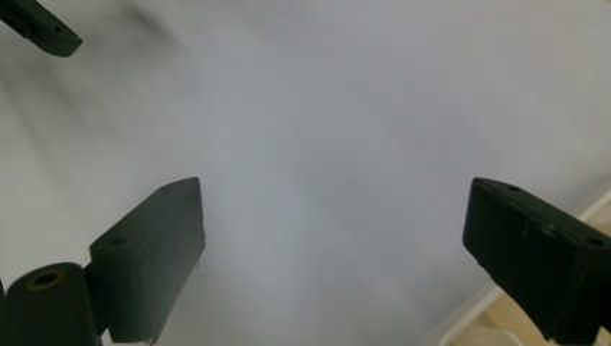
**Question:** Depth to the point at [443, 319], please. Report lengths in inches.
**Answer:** 6.9 in.

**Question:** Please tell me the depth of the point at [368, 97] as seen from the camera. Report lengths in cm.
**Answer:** 23.8 cm.

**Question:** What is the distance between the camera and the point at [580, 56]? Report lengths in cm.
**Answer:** 24.7 cm.

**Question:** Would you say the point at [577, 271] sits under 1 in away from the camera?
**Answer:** No.

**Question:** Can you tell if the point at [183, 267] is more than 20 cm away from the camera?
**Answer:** No.

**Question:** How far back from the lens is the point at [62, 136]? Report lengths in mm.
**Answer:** 236 mm.

